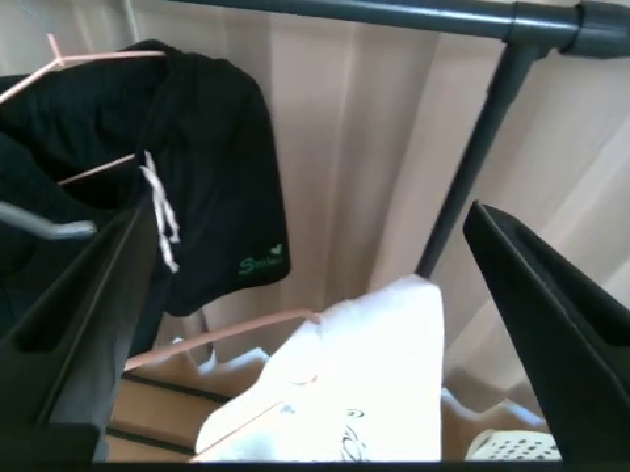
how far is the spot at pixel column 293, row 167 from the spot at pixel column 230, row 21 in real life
25.2 cm.
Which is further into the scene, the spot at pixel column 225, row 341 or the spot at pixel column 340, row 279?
The spot at pixel column 225, row 341.
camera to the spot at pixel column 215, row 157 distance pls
54.0 cm.
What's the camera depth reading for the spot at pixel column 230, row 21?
52.1 cm.
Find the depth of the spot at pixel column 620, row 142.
59.4 cm.
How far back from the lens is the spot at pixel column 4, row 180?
40.3 cm.
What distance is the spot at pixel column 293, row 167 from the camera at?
71.1 cm.
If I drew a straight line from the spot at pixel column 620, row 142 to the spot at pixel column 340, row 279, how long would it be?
56.6 cm.
